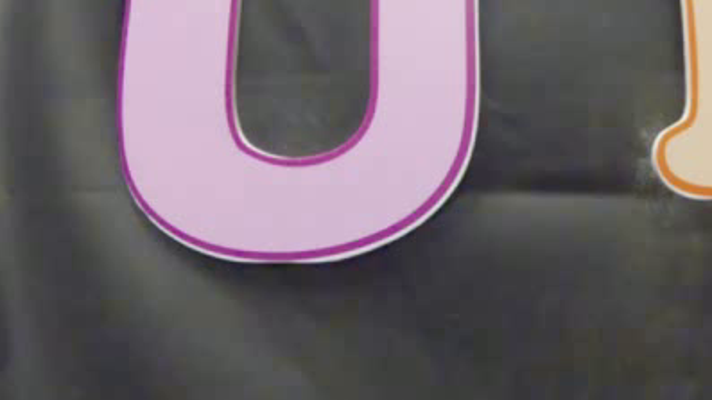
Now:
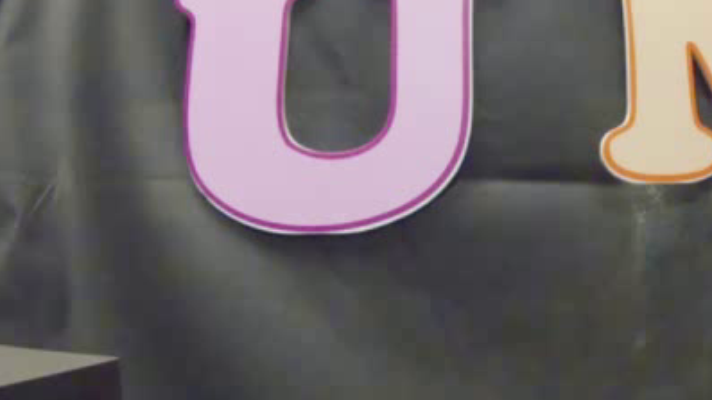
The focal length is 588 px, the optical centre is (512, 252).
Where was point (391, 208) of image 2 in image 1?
[375, 228]
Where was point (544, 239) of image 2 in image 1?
[574, 266]
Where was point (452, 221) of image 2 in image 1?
[455, 244]
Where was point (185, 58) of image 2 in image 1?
[119, 39]
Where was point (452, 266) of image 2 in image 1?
[455, 302]
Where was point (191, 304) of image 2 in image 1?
[135, 345]
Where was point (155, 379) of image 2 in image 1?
out of view
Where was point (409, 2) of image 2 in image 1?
out of view
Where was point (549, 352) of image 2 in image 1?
out of view
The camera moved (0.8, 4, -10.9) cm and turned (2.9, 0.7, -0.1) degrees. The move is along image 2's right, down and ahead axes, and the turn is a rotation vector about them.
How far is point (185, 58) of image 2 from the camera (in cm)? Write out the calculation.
In image 1: (119, 39)
Lens distortion: too large to triangulate
Depth by eye ≈ 44.6 cm
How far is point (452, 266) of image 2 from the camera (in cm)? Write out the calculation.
In image 1: (455, 302)
Lens distortion: too large to triangulate
Depth by eye ≈ 46.1 cm
